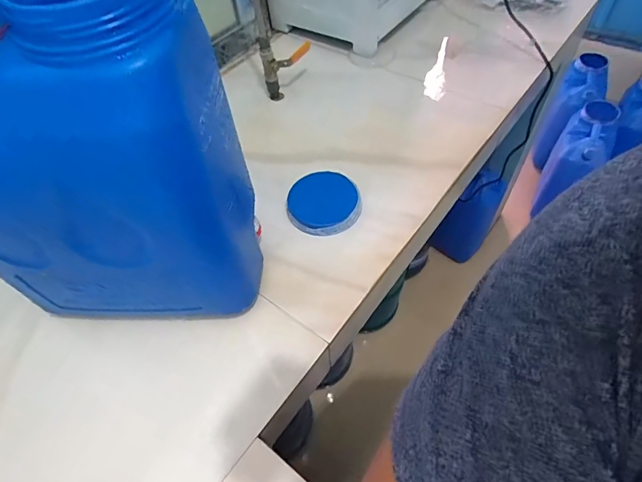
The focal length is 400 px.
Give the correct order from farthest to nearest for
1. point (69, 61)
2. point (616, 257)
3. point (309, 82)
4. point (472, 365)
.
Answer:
point (309, 82) → point (69, 61) → point (472, 365) → point (616, 257)

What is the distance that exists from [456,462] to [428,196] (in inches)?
20.94

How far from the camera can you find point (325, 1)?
0.876m

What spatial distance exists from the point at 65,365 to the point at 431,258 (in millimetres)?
1286

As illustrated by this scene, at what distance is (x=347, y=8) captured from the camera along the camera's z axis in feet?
2.844

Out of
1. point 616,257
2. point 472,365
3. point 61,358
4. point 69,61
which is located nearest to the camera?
point 616,257

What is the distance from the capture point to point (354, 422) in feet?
4.295

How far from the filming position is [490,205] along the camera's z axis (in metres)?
1.514

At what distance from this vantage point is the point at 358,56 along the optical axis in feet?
3.014

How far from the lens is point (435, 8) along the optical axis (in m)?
1.049

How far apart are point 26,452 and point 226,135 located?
0.473 m

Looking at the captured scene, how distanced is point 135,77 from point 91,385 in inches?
17.85

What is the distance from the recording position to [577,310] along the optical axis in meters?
0.154

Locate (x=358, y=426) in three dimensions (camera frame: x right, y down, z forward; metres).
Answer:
(0.122, 0.607, 1.306)

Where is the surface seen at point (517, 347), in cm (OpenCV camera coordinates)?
(8.4, 4.5, 17.0)

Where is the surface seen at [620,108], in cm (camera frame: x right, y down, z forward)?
(110.9, -48.8, 147.9)

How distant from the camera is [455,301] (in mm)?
1550

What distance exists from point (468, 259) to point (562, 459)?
1.547 meters

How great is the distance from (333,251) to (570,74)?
1.799m

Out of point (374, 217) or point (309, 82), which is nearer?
point (374, 217)

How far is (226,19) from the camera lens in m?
0.932

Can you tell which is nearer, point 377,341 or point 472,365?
point 472,365

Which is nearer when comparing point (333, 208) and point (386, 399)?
point (333, 208)
